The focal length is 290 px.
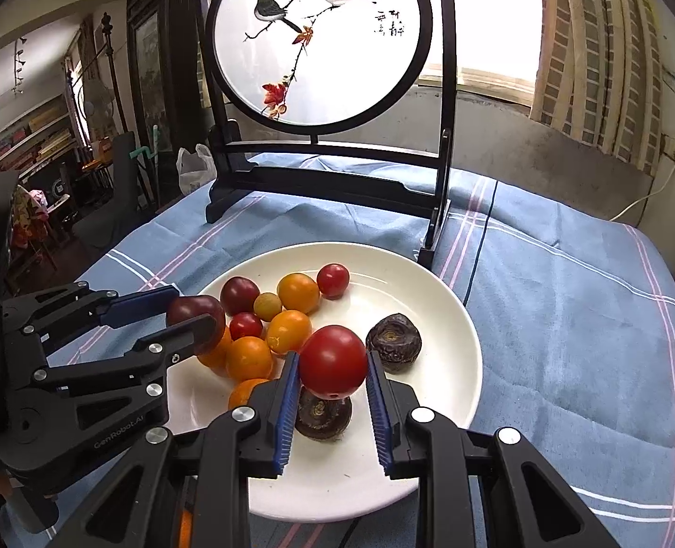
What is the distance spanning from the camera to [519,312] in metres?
0.256

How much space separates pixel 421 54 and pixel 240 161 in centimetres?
34.3

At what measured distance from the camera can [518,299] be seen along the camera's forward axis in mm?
269

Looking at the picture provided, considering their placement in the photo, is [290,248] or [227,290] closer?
[227,290]

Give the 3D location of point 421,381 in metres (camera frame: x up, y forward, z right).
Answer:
(-0.081, 0.205, 0.064)

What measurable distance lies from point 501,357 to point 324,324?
16.5 centimetres

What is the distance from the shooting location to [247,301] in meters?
0.249

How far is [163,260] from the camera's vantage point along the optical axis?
360 mm

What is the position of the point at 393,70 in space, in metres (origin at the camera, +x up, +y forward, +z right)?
(0.225, 0.259, 0.062)

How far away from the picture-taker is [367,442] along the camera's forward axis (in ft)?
0.568

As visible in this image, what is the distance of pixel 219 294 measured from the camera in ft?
0.886

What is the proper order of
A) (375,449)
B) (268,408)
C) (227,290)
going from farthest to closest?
(227,290) > (375,449) > (268,408)

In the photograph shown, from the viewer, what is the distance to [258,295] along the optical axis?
0.257 m

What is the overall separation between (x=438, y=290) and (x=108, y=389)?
0.246 meters

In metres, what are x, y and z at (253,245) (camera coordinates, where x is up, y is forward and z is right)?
(0.037, 0.362, -0.107)

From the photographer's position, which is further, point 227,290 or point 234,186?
point 234,186

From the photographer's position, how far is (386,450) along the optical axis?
0.071 metres

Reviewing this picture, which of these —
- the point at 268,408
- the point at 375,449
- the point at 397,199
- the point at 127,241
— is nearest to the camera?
the point at 268,408

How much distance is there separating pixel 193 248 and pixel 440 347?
1.109 feet

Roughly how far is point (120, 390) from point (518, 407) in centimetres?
26.1

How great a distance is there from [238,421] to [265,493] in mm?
115

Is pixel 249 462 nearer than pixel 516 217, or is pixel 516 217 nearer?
pixel 249 462

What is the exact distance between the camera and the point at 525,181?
0.808 meters
